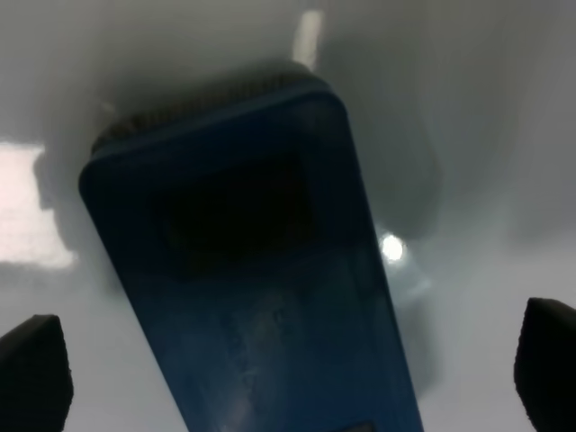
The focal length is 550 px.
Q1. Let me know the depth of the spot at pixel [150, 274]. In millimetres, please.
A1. 125 millimetres

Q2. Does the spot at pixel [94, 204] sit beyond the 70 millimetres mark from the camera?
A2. Yes

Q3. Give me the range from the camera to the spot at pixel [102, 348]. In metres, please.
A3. 0.160 metres

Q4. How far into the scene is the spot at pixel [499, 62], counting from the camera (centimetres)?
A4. 14.9 centimetres

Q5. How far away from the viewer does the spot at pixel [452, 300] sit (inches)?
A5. 6.7 inches

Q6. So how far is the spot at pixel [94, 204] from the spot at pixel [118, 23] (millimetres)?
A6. 46 millimetres

